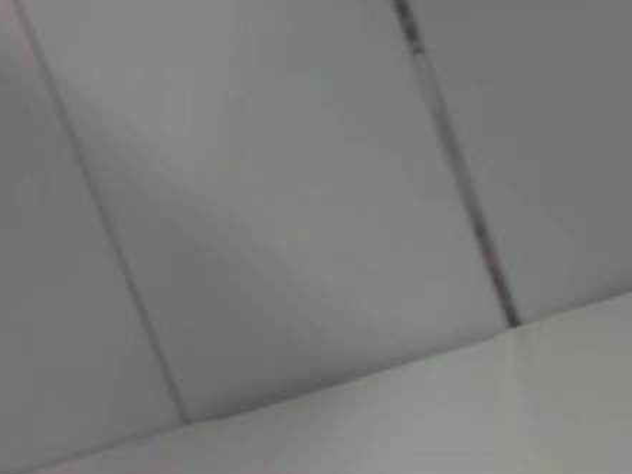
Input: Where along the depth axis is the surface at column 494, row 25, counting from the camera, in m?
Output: About 0.699 meters
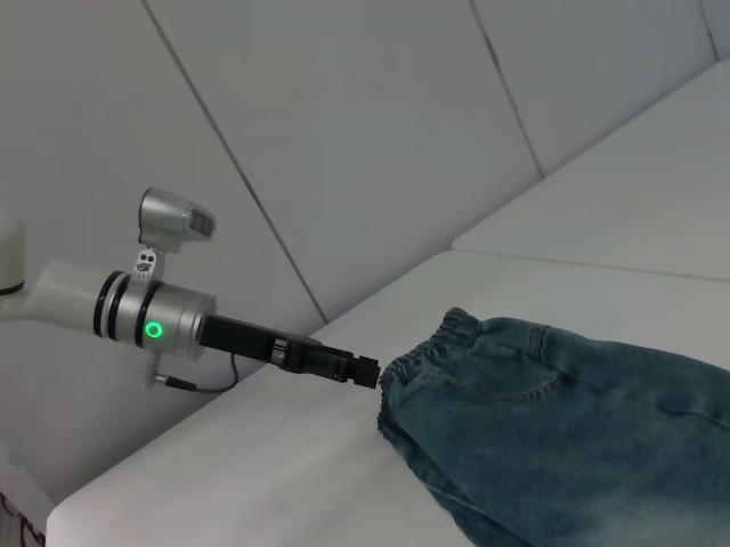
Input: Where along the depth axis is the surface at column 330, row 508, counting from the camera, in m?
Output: About 0.521 meters
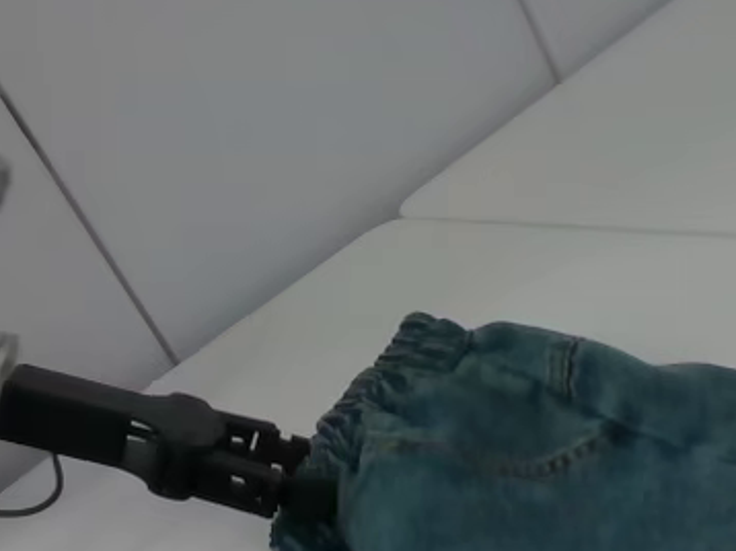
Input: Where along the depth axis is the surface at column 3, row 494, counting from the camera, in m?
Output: About 0.816 meters
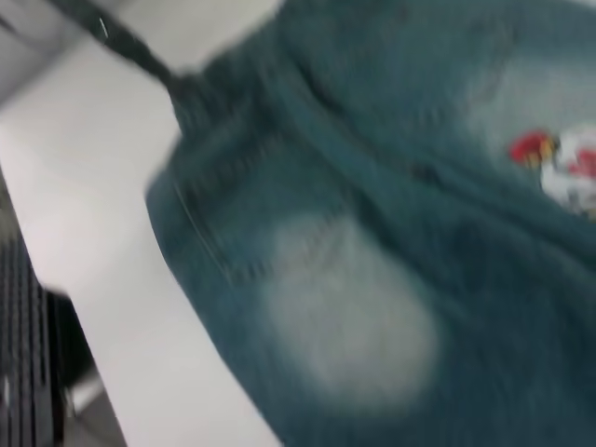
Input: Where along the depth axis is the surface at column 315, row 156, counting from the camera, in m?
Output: About 0.433 meters
